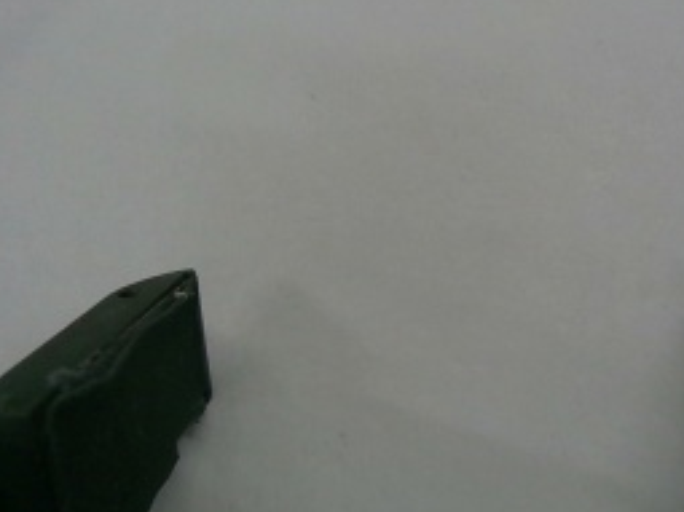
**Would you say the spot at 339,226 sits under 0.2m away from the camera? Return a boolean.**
True

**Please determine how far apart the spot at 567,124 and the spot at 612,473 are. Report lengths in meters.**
0.072

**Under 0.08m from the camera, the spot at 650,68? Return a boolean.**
False

